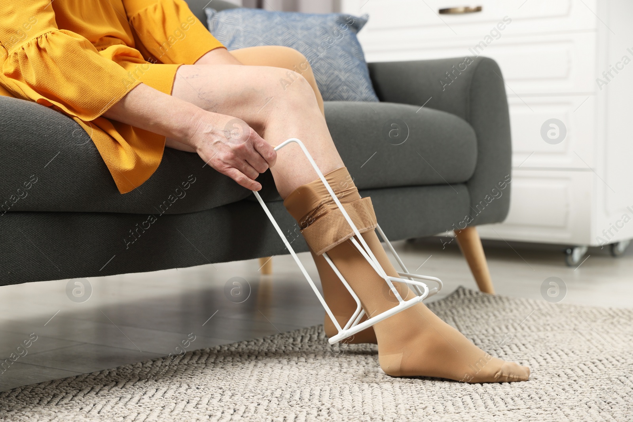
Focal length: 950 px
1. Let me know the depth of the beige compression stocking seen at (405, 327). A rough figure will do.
1.3 m.
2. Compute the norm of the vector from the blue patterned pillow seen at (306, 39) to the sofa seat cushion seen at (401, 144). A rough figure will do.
0.5 m.
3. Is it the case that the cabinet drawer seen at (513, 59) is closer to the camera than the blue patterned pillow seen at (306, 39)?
No.
